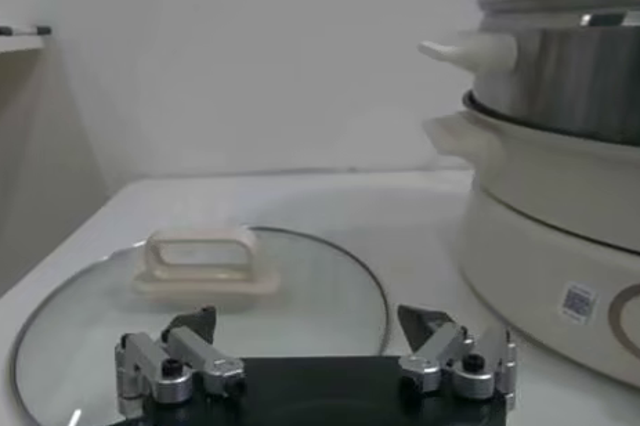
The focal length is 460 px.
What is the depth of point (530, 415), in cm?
25.4
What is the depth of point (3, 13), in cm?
61.1
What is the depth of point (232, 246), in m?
0.372
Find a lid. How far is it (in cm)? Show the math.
Position in the image: (318, 311)
Edge pixels: (12, 360), (366, 268)
Size in the image = √((366 - 12)² + (360 - 268)²) = 366 px
Physical size ≈ 28.5 cm
Depth = focal length · physical size / size in the image = 460 · 28.5 / 366 = 35.8 cm
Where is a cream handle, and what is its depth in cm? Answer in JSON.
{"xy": [165, 271], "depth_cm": 35.7}
